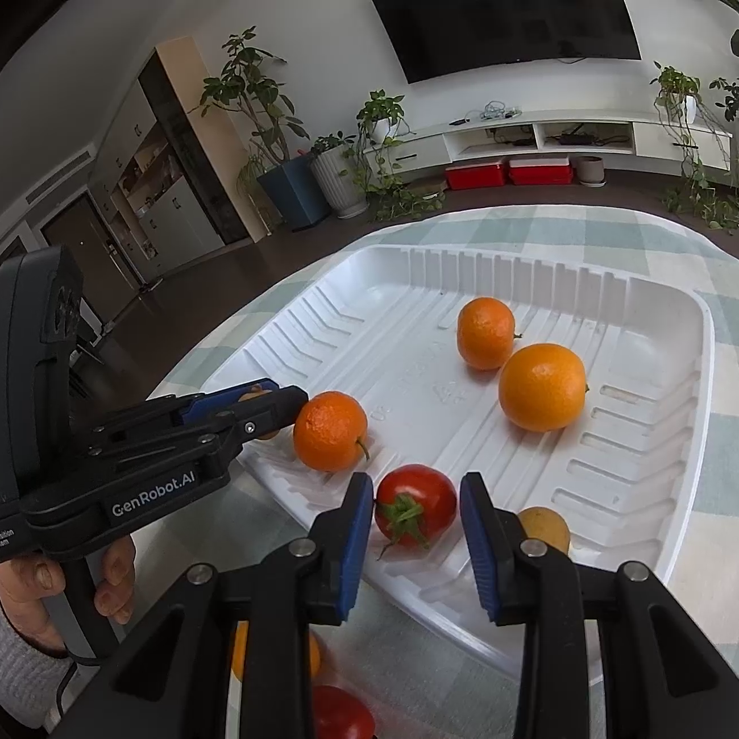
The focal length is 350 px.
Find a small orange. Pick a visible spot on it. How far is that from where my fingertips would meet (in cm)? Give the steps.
Where the fingertips would meet: pixel (416, 491), depth ≈ 12.9 cm
Small orange: pixel (543, 388), depth ≈ 13.2 cm
Forward = object depth - fingertip depth = 13.2 - 12.9 = 0.3 cm
Right of the fingertips ≈ 5.1 cm
Down from the fingertips ≈ -3.9 cm
Straight-line distance = sqrt(forward^2 + right^2 + down^2) = sqrt(0.3^2 + 5.1^2 + (-3.9)^2) = 6.4 cm
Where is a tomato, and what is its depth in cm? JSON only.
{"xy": [416, 498], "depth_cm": 12.0}
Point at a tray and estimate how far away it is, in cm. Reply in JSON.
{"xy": [372, 332], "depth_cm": 24.6}
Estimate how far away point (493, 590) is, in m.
0.068
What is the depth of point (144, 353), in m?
2.047
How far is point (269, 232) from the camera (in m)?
2.652
